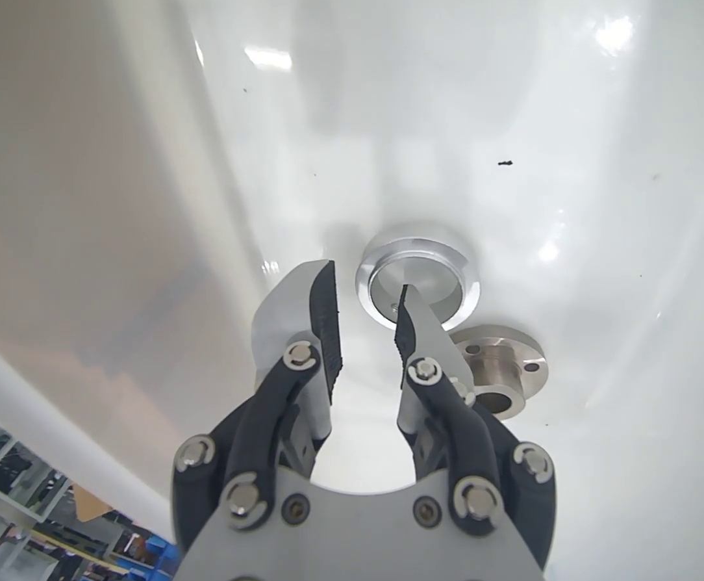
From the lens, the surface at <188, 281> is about 14.3 cm away.
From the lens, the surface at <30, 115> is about 8.1 cm away.
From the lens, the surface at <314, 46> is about 9.2 cm away.
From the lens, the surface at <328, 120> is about 10.4 cm away.
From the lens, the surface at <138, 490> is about 9.3 cm away.
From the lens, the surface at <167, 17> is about 9.4 cm away.
